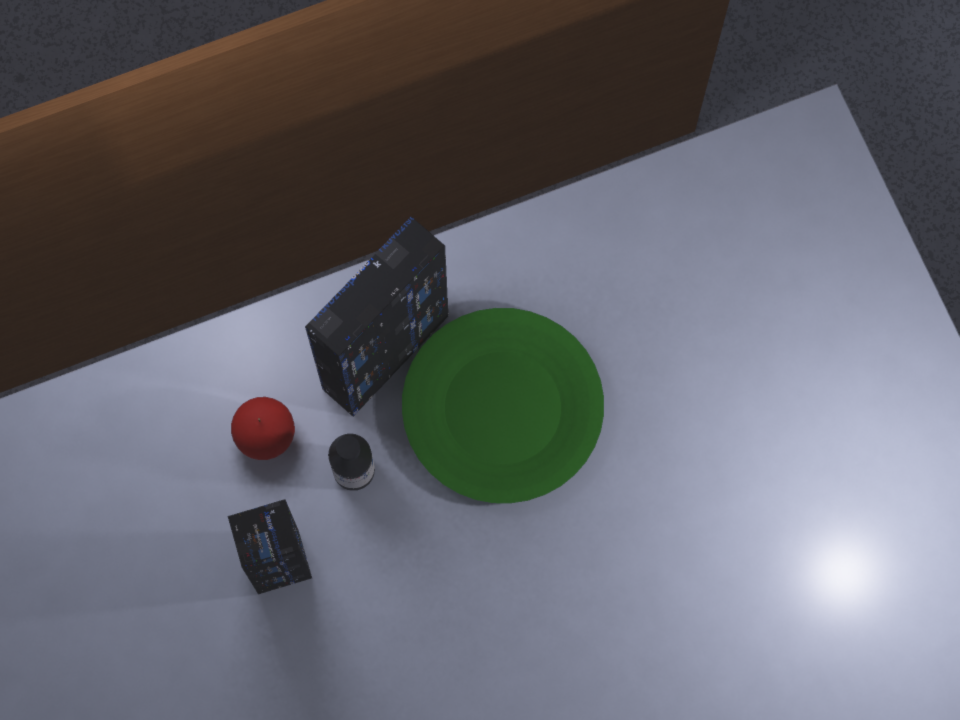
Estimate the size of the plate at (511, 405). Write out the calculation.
Actual size ≈ 26.7 cm
Edges: (402, 405), (603, 405)
Size in pixels = 603 − 402 = 201 px
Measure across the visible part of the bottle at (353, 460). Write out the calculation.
Actual size ≈ 5.4 cm
Edges: (331, 467), (372, 456)
Size in pixels = √((372 − 331)² + (467 − 456)²) = 42 px
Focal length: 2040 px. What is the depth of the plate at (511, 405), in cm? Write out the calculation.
Distance = focal length × actual size ÷ size in pixels = 2040 × 26.7 ÷ 201 = 271.0 cm
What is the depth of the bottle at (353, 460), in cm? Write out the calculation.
Distance = focal length × actual size ÷ size in pixels = 2040 × 5.4 ÷ 42 = 262.3 cm
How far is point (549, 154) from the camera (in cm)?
358.5
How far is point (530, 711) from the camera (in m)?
2.62
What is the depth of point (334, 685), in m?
2.63
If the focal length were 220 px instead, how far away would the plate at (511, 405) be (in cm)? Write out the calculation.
Distance = focal length × actual size ÷ size in pixels = 220 × 26.7 ÷ 201 = 29.2 cm
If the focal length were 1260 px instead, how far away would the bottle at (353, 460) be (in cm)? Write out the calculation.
Distance = focal length × actual size ÷ size in pixels = 1260 × 5.4 ÷ 42 = 162.0 cm
